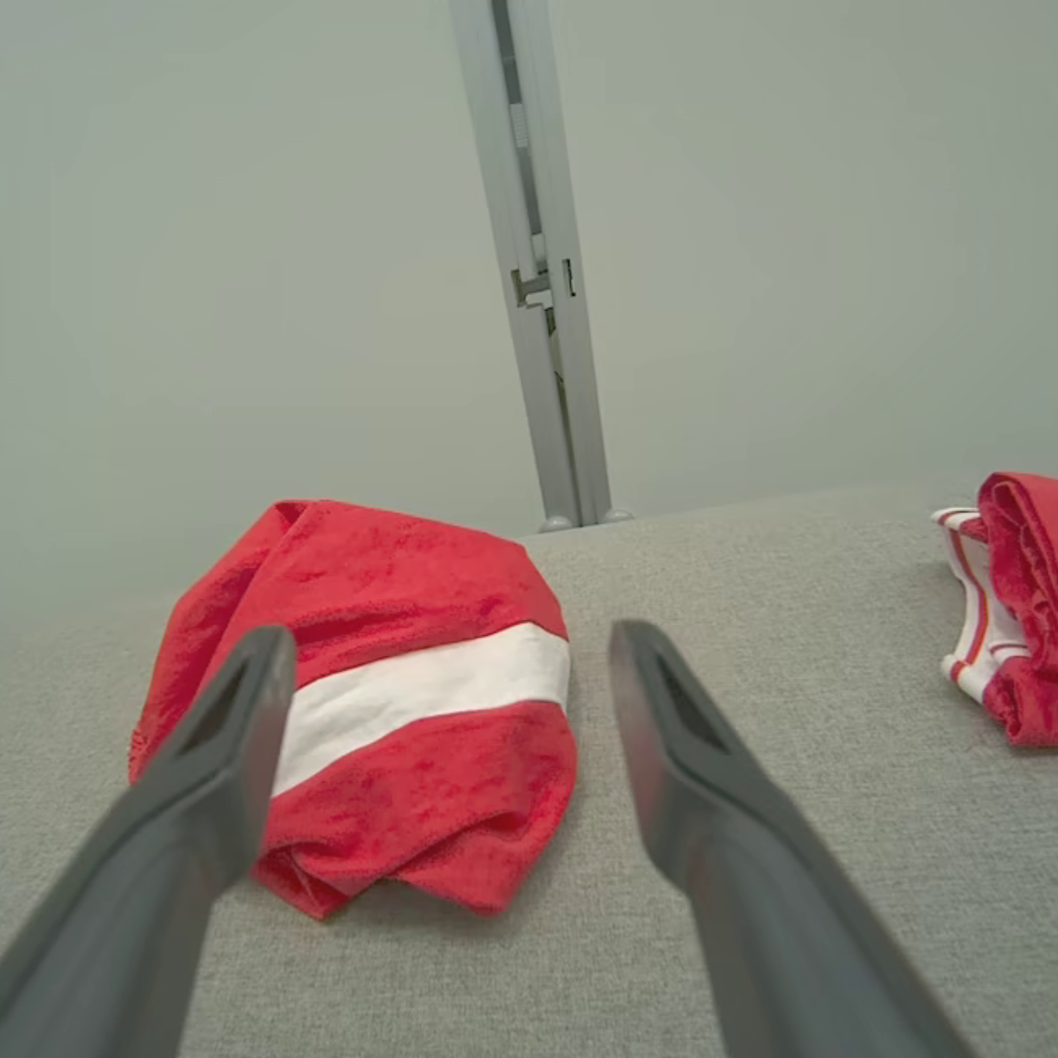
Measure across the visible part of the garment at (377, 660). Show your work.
Actual span ≈ 15.6 cm
Edge pixels: (314, 914), (413, 518)
Apparent span = √((413 - 314)² + (914 - 518)²) = 408 px
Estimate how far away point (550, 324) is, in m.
0.796
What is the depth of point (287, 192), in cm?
78.1
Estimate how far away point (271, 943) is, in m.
0.276
